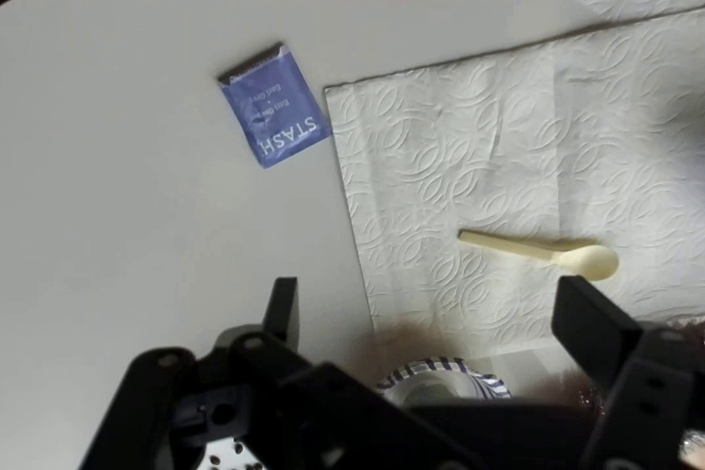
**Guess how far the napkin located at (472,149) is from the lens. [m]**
0.391

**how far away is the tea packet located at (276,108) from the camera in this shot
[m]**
0.372

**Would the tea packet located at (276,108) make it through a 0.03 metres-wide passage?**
No

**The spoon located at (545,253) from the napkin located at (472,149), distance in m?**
0.113

